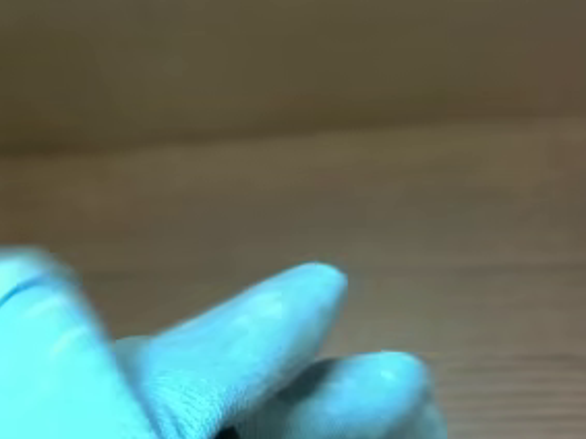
Depth check: which is nearer the camera, the surface at 100,143 or the surface at 177,67?
A: the surface at 177,67 B: the surface at 100,143

A

what depth is the surface at 7,88 at
A: 66.7cm B: 116.7cm

A

How far is the surface at 235,106 from where the picture was taken?
A: 39.3cm B: 21.8cm C: 70.7cm D: 127.1cm

C

If I drew a straight line from the surface at 235,106 to the surface at 7,88, how long would it be?
A: 24.3cm B: 12.5cm

A

What's the depth to the surface at 396,15?
A: 60.9cm B: 94.4cm C: 39.3cm D: 146.4cm

A

Looking at this photo, what's the depth of the surface at 67,261?
A: 34.3cm B: 69.1cm

B

